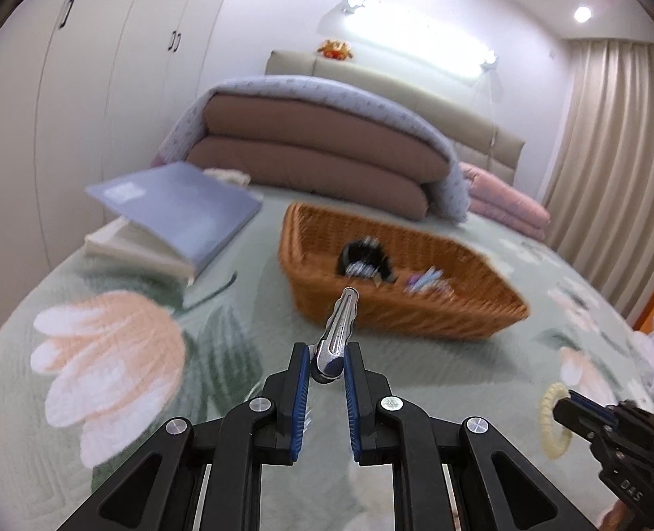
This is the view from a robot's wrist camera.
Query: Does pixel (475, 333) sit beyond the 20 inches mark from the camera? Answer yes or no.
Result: no
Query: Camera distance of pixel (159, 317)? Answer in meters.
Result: 0.207 meters
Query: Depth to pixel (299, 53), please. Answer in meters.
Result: 1.344 meters
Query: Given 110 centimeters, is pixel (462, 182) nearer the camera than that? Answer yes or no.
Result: yes
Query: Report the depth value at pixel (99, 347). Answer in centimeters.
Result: 15.8 centimeters
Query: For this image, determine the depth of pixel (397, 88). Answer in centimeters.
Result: 142.6 centimeters
